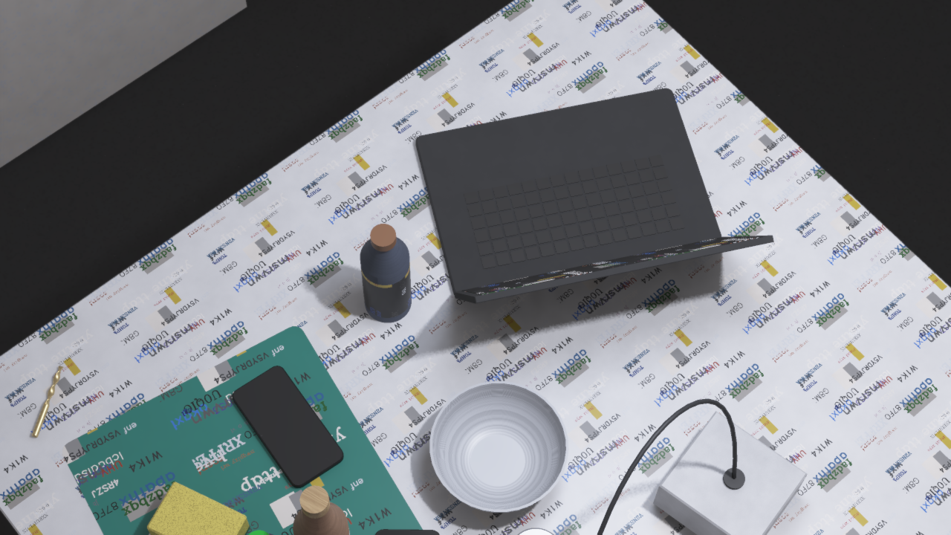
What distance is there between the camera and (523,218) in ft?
6.944

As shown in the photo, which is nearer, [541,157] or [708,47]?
[541,157]

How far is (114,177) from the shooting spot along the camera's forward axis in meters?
3.146

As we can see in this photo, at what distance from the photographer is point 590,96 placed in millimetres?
2215

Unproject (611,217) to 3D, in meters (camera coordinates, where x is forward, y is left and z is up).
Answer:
(2.120, -0.174, 0.064)

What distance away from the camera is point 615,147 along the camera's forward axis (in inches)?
85.31

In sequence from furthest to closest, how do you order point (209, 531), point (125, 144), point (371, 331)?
point (125, 144) → point (371, 331) → point (209, 531)

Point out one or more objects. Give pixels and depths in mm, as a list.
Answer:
- laptop (569,197): 2133 mm
- bowl (498,446): 1987 mm

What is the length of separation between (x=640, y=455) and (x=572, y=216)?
517 mm

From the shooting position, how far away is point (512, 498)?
6.399 feet

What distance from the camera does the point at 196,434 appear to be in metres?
1.993

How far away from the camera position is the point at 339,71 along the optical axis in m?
3.261

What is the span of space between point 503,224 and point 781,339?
37.7 centimetres

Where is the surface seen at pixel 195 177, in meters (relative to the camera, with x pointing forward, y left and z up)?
(3.149, 0.532, 0.170)

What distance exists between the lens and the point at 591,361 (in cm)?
204.3

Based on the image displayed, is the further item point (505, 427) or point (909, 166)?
point (909, 166)

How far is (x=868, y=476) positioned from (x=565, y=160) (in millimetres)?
554

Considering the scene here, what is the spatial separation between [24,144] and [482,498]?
61.46 inches
